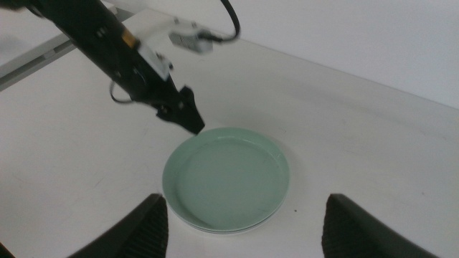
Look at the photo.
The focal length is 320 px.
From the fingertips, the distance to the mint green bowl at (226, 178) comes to 379 mm.
